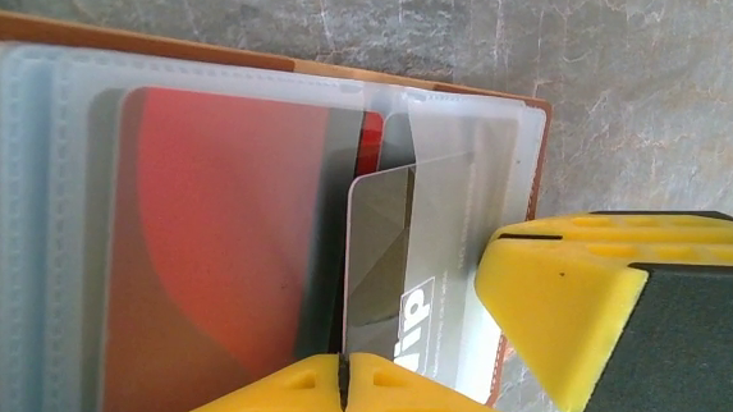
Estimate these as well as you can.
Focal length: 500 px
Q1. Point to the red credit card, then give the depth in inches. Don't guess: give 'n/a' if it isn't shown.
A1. (229, 233), 3.2 inches

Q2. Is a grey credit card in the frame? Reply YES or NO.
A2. YES

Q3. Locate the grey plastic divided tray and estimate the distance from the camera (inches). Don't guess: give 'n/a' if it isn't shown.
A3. n/a

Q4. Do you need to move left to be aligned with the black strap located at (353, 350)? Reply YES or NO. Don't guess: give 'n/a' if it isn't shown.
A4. n/a

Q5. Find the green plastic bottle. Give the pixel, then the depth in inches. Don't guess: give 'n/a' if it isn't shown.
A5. n/a

